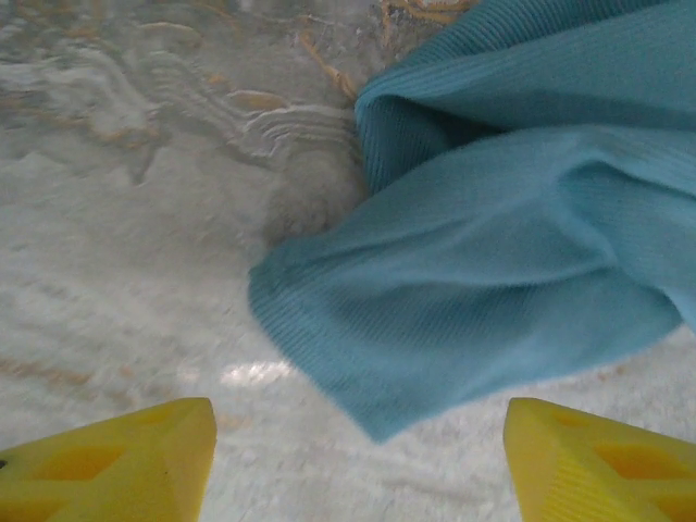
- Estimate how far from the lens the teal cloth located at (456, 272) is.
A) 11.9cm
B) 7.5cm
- A
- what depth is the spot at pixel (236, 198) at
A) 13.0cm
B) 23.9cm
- A
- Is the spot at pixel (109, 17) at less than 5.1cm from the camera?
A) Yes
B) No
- B
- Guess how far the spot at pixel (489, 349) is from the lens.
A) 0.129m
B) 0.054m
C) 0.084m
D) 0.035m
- A
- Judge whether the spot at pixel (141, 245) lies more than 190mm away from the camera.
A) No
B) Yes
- A
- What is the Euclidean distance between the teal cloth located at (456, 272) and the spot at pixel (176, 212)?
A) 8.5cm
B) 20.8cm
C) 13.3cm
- A
